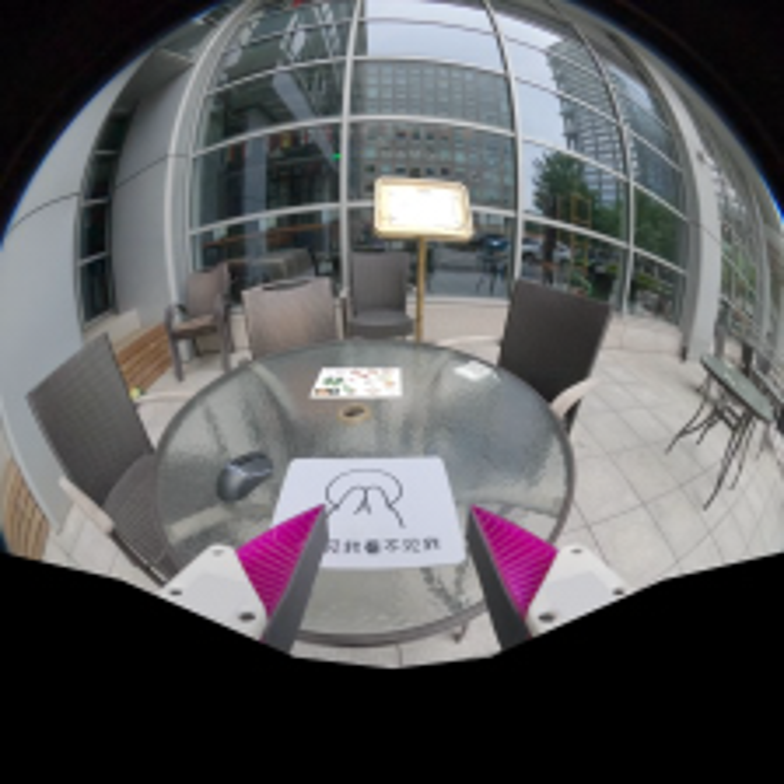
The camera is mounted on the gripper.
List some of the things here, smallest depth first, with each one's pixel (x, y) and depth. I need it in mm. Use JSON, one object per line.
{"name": "small white card", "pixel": [383, 512], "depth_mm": 420}
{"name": "black computer mouse", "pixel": [239, 477], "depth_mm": 437}
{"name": "black metal table", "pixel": [502, 446], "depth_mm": 553}
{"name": "small white card", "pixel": [334, 383], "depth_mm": 774}
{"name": "gold sign stand", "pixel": [404, 208], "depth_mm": 1162}
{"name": "brown wicker chair", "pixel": [551, 337], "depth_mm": 1240}
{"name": "brown wicker chair", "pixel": [288, 313], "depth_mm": 1527}
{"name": "wooden bench", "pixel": [141, 355], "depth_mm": 2265}
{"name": "brown wicker chair", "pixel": [208, 295], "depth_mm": 2601}
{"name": "brown wicker chair", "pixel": [376, 306], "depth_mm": 2728}

